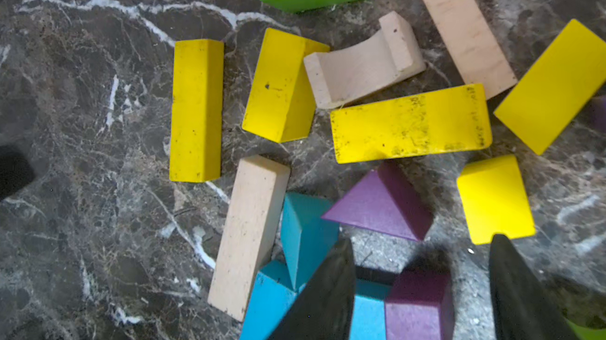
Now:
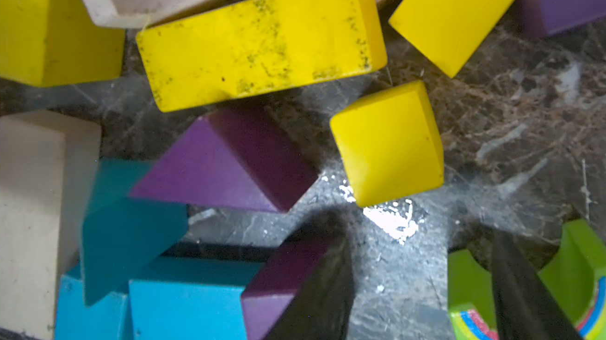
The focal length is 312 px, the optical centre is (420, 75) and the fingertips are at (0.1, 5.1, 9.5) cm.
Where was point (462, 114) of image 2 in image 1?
[545, 183]
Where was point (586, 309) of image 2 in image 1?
out of view
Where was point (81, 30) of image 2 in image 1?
[302, 109]
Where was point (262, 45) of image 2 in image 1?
[412, 125]
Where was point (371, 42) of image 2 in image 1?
[486, 128]
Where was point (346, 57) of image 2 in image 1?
[468, 137]
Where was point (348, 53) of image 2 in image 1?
[470, 135]
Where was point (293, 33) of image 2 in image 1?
[433, 119]
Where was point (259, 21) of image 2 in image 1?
[412, 110]
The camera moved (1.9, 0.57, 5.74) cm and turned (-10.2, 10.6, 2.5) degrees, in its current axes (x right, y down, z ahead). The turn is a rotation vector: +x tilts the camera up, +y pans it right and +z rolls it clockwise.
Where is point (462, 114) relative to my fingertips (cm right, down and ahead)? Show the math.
Same point in image 1: (545, 183)
Lens distortion: small
Corrected for the turn = (545, 183) rotated by (10.2, -10.6, -2.5) degrees = (481, 116)
Disparity in x = 481 - 462 = 19 px
Pixels from centre = 481 - 420 = 61 px
Depth = (focal length · move right - pixels from centre · move ahead) / disparity = (312 · 1.9 - 61 · 5.74) / 19 = (592.8 - 350.14) / 19 = 242.66 / 19 = 12.8 cm
Right of the camera = (x - centre x) · depth / focal length = (462 - 420) · 12.8 / 312 = 1.7 cm
Down from the camera = (y - centre y) · depth / focal length = (114 - 75) · 12.8 / 312 = 1.6 cm
Offset = (right, down, depth) - fingertips = (1.7, 1.6, 12.8) - (0.1, 5.1, 9.5) = (1.6, -3.5, 3.3) cm
Would the fingertips close on that exact spot? no
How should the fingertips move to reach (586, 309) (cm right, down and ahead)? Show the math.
Same point in image 1: out of view, so can't triangulate
Depth ≈ 10.1 cm
Right of the camera ≈ 5.4 cm
Down from the camera ≈ 7.1 cm
Offset = (right, down, depth) - fingertips = (5.4, 7.1, 10.1) - (0.1, 5.1, 9.5) = (5.3, 2.0, 0.6) cm
Would the fingertips close on that exact spot? no
